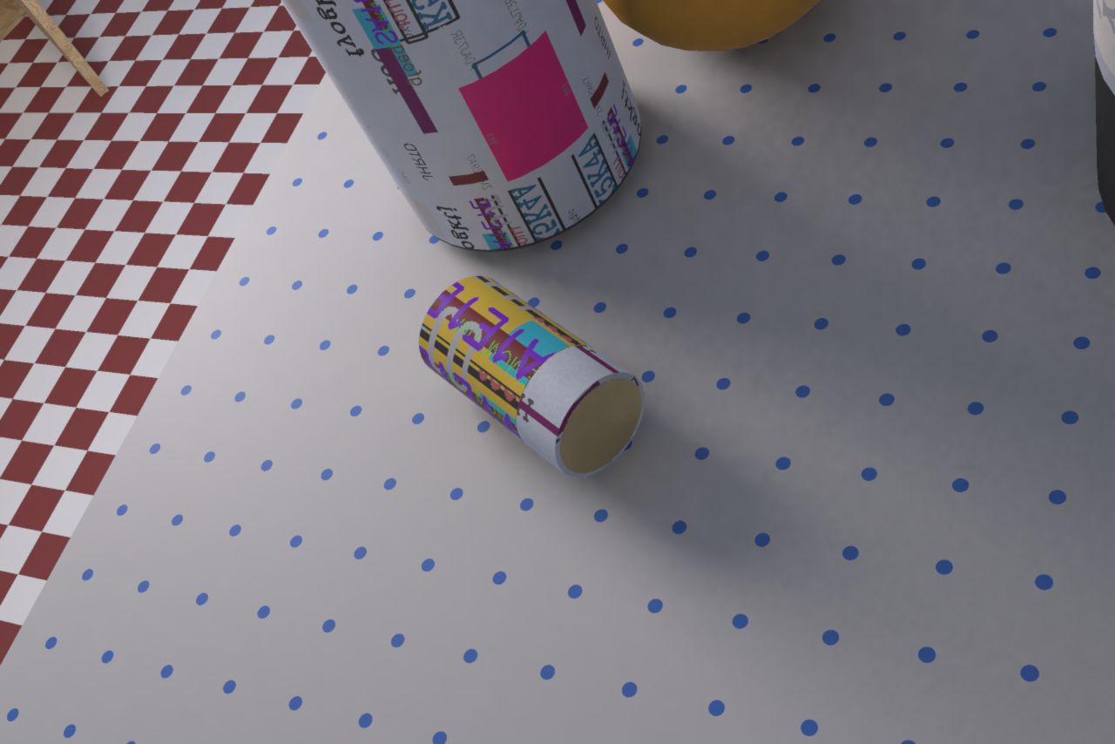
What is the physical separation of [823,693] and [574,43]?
0.15 metres

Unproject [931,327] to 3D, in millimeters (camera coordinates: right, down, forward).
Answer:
(81, -10, 288)

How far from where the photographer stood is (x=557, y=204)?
1.074 feet

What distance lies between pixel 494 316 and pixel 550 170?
4.4cm

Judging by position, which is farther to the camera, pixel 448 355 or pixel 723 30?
pixel 723 30

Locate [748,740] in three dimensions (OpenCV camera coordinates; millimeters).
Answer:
(36, 69, 249)

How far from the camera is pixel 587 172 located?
0.33 meters

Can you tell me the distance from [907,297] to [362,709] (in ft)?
0.49

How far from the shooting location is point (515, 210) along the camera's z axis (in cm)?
32.5

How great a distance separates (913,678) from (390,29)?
168 millimetres

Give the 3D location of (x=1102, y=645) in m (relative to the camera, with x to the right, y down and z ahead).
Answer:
(0.098, 0.049, 0.238)

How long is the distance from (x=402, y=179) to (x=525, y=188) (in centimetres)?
3.3

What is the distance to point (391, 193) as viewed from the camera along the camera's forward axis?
0.37 m

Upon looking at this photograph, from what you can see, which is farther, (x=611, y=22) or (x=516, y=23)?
(x=611, y=22)

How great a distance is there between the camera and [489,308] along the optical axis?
0.980 feet

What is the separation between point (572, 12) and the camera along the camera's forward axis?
30.2 centimetres

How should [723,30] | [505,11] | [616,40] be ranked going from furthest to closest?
[616,40] → [723,30] → [505,11]

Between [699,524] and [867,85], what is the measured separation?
0.13 metres

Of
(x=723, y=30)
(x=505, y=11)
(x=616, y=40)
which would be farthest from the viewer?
(x=616, y=40)

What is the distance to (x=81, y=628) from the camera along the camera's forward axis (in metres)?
0.32

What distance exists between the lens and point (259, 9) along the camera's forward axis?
1.70 m

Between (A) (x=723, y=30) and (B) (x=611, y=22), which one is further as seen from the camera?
(B) (x=611, y=22)

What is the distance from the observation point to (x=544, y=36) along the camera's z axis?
11.66 inches
